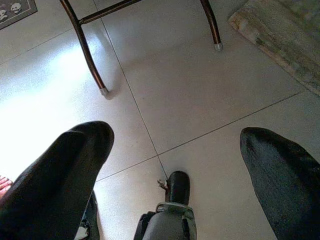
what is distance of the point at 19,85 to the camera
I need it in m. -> 0.748 meters
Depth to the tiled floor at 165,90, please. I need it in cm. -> 66.4 centimeters
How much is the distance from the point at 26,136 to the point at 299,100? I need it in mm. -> 926 millimeters
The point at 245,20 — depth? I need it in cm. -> 67.3 centimeters
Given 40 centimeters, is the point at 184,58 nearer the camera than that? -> no
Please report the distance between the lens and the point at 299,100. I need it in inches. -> 24.8 inches
